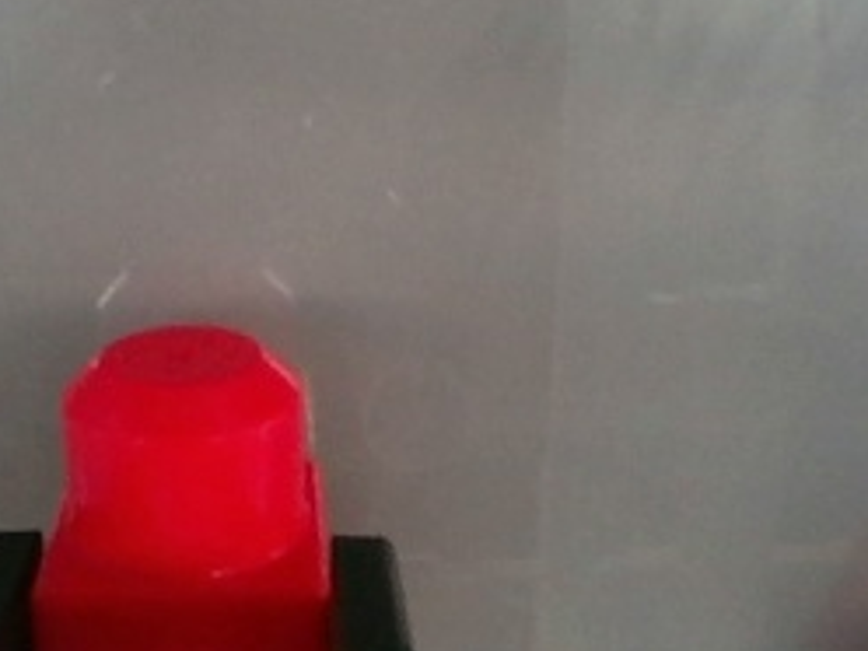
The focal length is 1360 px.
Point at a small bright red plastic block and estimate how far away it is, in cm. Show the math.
Pixel: (187, 649)
Opposite edges: (32, 617), (329, 604)
Apparent size = √((329 − 32)² + (617 − 604)²) = 297 px
True size ≈ 3.0 cm
Depth = focal length × true size / apparent size = 1360 × 3.0 / 297 = 13.7 cm
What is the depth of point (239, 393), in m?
0.14
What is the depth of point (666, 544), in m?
0.17
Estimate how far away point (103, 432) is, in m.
0.14
